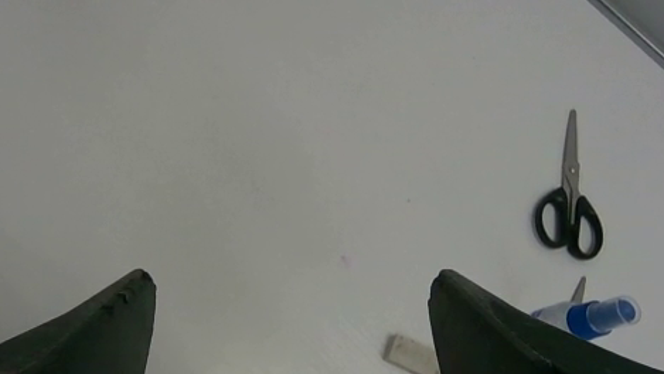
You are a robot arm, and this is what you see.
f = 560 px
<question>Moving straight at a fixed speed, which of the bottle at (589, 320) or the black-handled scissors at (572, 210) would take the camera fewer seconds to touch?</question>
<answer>the bottle</answer>
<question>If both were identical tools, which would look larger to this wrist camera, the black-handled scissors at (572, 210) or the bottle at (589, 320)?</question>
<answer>the bottle</answer>
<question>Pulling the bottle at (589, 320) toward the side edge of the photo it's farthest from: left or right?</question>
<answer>left</answer>
